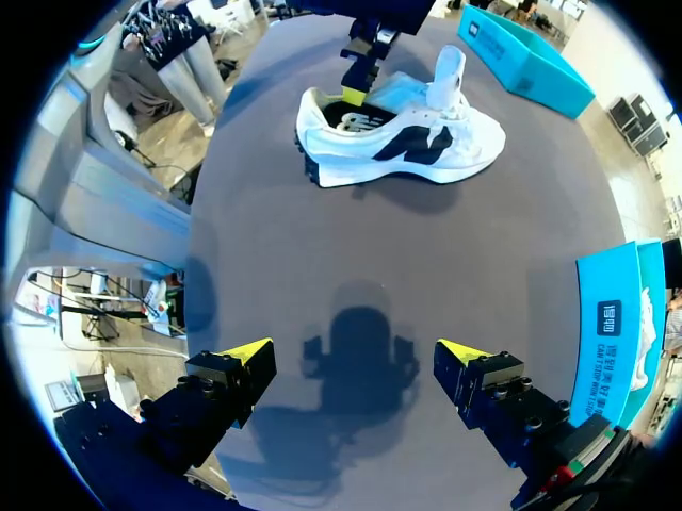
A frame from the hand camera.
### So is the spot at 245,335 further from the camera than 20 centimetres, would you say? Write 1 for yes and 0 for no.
1

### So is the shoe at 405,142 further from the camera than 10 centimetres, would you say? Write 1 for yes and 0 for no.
1

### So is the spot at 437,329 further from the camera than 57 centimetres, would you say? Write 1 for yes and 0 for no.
0

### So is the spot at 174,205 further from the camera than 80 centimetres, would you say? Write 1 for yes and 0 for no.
0

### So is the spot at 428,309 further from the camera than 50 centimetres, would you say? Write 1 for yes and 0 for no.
0

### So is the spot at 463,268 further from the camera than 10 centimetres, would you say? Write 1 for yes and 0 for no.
1

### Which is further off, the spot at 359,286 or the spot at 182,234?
the spot at 182,234

